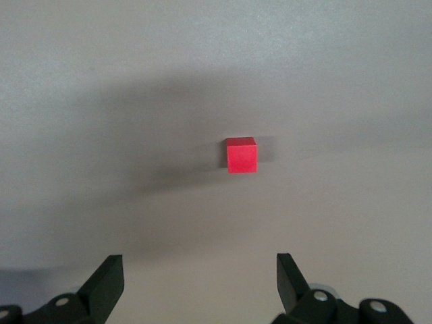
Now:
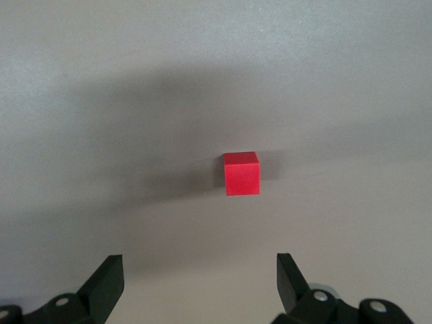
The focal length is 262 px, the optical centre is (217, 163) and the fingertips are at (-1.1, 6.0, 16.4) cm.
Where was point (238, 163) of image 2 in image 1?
[239, 145]
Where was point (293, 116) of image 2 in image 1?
[286, 106]
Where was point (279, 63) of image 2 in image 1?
[273, 61]
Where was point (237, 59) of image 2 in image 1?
[239, 57]
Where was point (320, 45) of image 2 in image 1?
[308, 47]
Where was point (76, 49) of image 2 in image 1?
[103, 46]
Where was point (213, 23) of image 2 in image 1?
[219, 27]
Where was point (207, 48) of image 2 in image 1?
[214, 48]
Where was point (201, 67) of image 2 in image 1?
[208, 63]
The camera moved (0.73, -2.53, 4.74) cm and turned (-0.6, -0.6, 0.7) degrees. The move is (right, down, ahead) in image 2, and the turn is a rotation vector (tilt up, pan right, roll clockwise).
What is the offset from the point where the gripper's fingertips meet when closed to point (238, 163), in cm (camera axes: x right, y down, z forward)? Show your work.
Same point in image 1: (239, 145)
Lens distortion: small
Corrected for the turn = (239, 145) rotated by (0.6, 0.6, -0.7) degrees = (242, 142)
Parallax in y = 142 - 163 = -21 px
Pixels from centre = 142 - 163 = -21 px
Depth = (focal length * move down - pixels from centre * move ahead) / parallax = (262 * (-2.53) - (-21) * 4.74) / (-21) = (-662.86 - (-99.54)) / (-21) = -563.32 / (-21) = 26.8 cm
Right of the camera = (x - centre x) * depth / focal length = (238 - 217) * 26.8 / 262 = 2.1 cm
Down from the camera = (y - centre y) * depth / focal length = (163 - 163) * 26.8 / 262 = 0.0 cm
Offset = (right, down, depth) - fingertips = (2.1, 0.0, 26.8) - (-1.1, 6.0, 16.4) = (3.2, -6.0, 10.4) cm
Would the fingertips close on that exact spot? no
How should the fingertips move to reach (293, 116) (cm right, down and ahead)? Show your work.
Same point in image 1: (286, 106)
Lens distortion: small
Corrected for the turn = (286, 106) rotated by (0.6, 0.6, -0.7) degrees = (288, 102)
Parallax in y = 102 - 116 = -14 px
Pixels from centre = 102 - 163 = -61 px
Depth = (focal length * move down - pixels from centre * move ahead) / parallax = (262 * (-2.53) - (-61) * 4.74) / (-14) = (-662.86 - (-289.14)) / (-14) = -373.72 / (-14) = 26.7 cm
Right of the camera = (x - centre x) * depth / focal length = (293 - 217) * 26.7 / 262 = 7.7 cm
Down from the camera = (y - centre y) * depth / focal length = (116 - 163) * 26.7 / 262 = -4.8 cm
Offset = (right, down, depth) - fingertips = (7.7, -4.8, 26.7) - (-1.1, 6.0, 16.4) = (8.8, -10.8, 10.3) cm
Would the fingertips close on that exact spot? no
